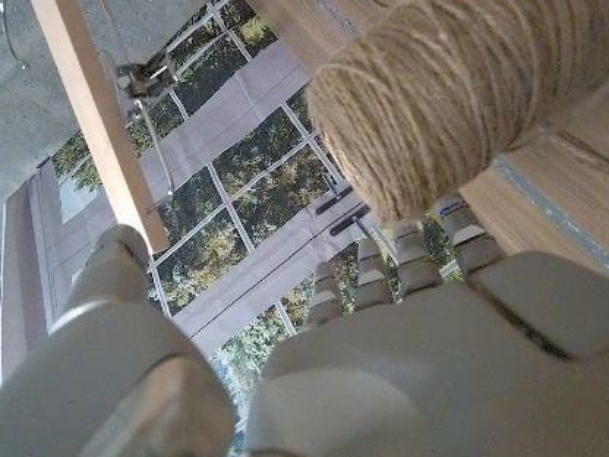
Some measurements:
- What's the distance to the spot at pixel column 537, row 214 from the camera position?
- I'd say 24.4 centimeters.
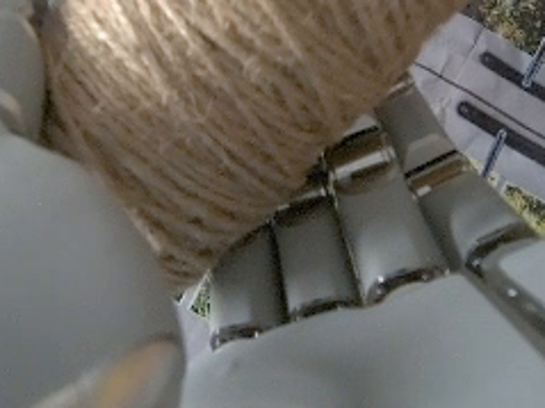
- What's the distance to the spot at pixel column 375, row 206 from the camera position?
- I'd say 10.7 centimeters.
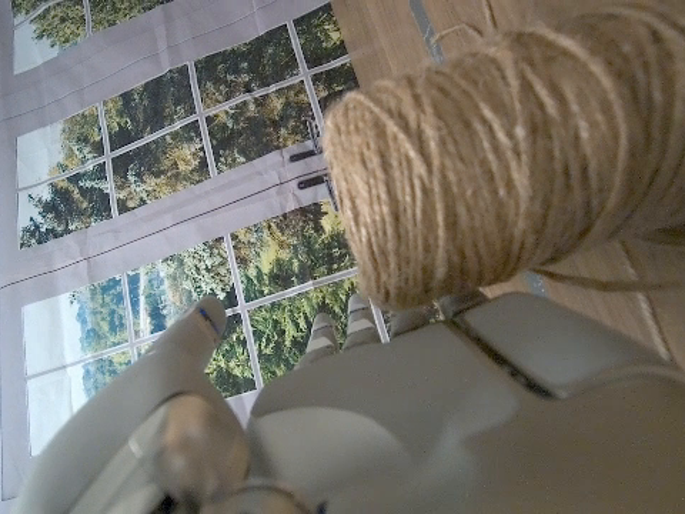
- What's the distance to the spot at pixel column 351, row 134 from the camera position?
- I'd say 8.8 centimeters.
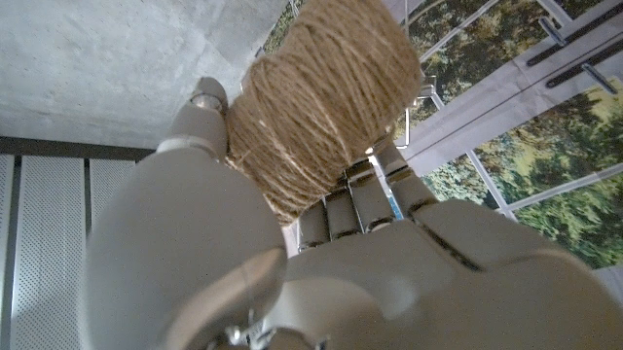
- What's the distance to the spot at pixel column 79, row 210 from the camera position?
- I'd say 95.2 centimeters.
